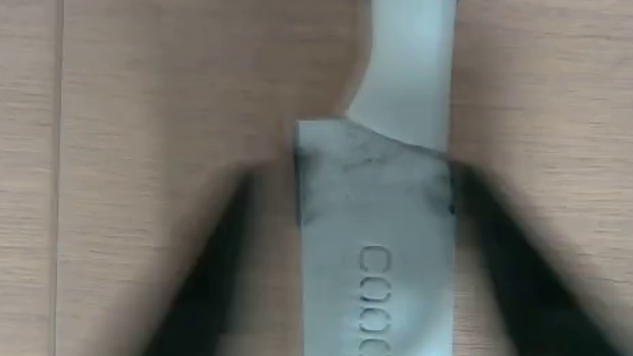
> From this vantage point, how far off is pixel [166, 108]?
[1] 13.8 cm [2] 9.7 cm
1
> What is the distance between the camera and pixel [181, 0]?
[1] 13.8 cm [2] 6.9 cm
1
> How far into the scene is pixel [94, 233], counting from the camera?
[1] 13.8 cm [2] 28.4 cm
1
